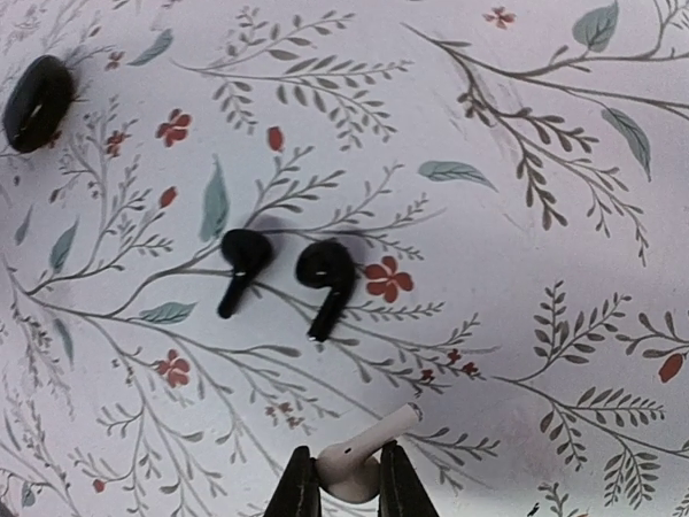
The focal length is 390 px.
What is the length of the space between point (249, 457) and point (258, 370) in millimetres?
35

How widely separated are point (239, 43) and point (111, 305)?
0.121 meters

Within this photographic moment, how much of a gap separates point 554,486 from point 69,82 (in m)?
0.278

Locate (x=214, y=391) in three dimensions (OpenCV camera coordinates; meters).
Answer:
(-0.047, 0.048, 0.132)

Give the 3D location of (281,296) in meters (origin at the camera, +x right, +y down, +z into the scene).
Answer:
(-0.021, 0.013, 0.127)

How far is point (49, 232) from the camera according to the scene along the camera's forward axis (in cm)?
16.1

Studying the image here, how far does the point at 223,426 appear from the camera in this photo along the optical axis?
13.0cm

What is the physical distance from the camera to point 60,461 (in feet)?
0.505

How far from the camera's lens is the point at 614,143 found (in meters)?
0.104

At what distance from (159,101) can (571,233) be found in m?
0.166

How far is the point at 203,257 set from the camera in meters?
0.136

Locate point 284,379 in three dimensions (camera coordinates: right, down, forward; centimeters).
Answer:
(-2.0, 4.0, 12.6)

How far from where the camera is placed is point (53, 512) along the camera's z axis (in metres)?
0.157

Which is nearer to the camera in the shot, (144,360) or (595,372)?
(595,372)

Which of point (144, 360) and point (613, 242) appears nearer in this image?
point (613, 242)

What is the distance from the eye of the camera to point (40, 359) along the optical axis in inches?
6.26

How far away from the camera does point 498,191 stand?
11.3 centimetres

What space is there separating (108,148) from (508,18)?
0.574 feet

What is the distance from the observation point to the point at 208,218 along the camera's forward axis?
0.136 metres

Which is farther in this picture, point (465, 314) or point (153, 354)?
point (153, 354)

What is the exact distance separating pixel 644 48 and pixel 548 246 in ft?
0.293
